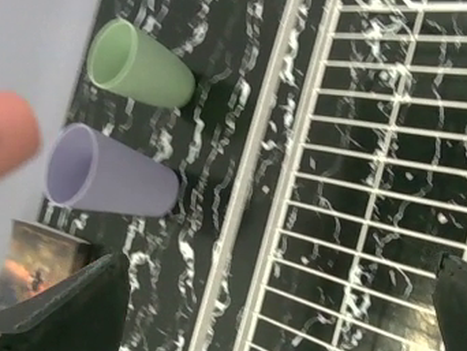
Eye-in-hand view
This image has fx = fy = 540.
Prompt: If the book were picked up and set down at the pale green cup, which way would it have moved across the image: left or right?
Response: Right

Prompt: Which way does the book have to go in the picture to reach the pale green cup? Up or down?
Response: Up

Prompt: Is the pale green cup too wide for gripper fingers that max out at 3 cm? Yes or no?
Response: Yes

